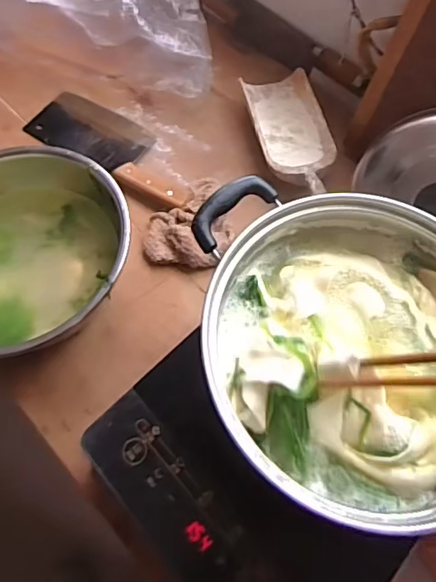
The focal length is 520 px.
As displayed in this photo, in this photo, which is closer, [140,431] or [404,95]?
[140,431]

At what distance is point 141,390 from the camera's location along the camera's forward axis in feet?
1.83

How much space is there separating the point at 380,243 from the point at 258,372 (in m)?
0.18

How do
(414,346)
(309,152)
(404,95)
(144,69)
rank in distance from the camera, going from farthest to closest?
(144,69) → (309,152) → (404,95) → (414,346)

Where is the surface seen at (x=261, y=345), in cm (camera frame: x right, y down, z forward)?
(3.5, 3.8, 43.2)

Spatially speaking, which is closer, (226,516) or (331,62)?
(226,516)

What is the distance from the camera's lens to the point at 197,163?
735mm

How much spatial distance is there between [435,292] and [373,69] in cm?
33.7

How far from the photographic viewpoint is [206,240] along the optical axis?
0.45 meters

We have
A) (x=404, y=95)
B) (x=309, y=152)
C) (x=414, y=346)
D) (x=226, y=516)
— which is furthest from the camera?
(x=309, y=152)

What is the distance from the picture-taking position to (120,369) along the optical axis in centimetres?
64.0

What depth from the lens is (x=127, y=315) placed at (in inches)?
26.04

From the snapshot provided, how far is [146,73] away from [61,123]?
158 mm

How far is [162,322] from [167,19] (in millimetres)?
447

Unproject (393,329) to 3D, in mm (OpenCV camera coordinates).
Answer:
(148, 27, 449)

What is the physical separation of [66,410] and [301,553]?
277 millimetres

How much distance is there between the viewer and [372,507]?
0.42 metres

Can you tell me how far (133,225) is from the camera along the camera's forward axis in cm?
68.4

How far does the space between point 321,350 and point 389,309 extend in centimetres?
7.1

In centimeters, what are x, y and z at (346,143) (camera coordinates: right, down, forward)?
(18.9, -22.1, 73.1)

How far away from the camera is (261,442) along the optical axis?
0.44 m

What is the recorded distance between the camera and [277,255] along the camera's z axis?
490mm

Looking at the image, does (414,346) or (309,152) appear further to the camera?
(309,152)
